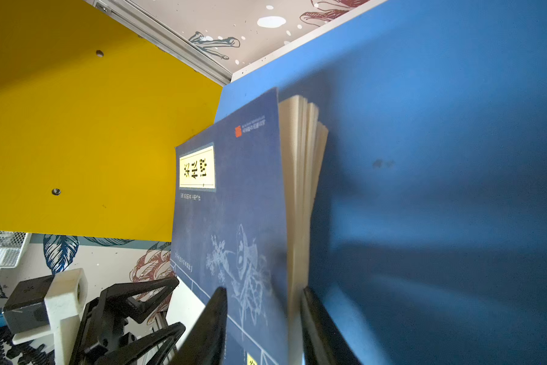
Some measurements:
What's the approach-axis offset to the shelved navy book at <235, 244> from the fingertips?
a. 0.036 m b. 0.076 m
a

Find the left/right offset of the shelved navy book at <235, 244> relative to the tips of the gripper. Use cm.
1.6 cm left

